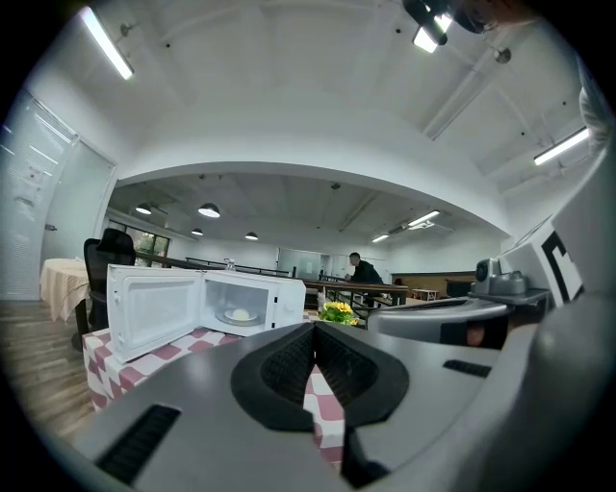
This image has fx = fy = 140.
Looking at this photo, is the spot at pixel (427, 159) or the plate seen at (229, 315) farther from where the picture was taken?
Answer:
the spot at pixel (427, 159)
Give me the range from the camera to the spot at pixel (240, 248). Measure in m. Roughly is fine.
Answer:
approx. 5.18 m
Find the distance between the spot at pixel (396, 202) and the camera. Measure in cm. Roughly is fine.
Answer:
approx. 353 cm
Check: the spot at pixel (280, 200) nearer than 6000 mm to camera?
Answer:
yes
